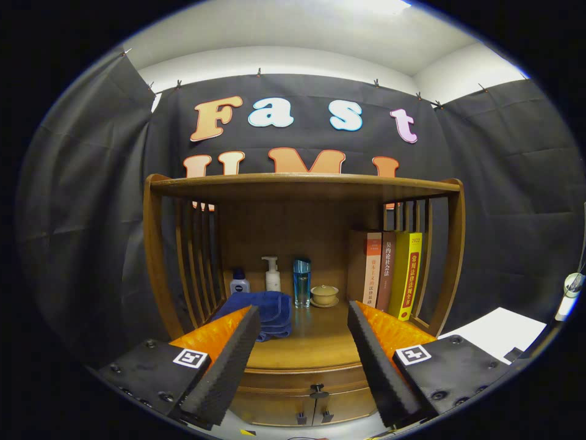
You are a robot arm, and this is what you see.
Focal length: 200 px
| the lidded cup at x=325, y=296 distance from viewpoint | 0.55 m |
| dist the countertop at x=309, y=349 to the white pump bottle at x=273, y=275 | 0.30 m |
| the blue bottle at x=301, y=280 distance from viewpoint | 0.58 m |
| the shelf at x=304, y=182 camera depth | 0.28 m |
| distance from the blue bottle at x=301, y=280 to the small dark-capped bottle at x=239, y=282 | 0.19 m |
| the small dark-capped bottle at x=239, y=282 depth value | 0.58 m |
